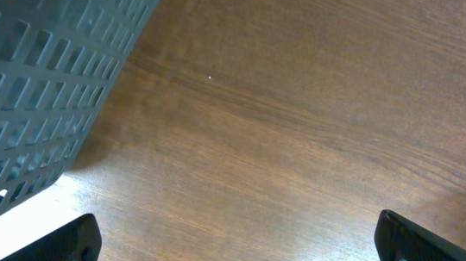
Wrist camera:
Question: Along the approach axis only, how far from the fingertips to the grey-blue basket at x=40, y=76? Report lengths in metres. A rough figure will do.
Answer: 0.14

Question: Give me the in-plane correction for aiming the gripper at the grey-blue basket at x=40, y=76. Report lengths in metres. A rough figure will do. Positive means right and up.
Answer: -0.15, 0.01

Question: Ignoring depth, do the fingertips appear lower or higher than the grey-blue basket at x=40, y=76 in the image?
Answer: lower

